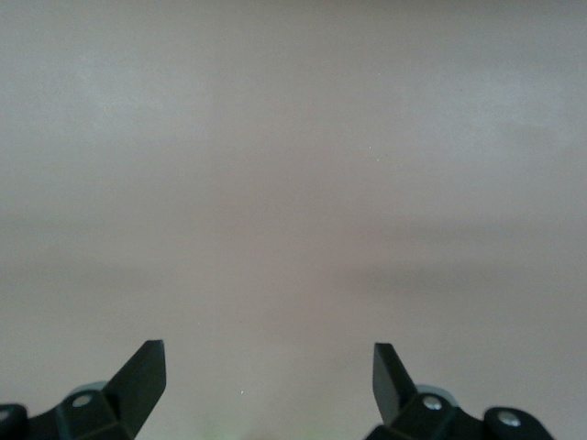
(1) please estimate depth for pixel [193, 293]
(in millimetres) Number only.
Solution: 601
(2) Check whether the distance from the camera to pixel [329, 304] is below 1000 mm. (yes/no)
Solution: yes
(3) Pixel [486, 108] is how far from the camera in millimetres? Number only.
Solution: 554
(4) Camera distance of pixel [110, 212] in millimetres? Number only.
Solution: 569
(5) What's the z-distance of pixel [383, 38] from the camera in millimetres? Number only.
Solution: 530
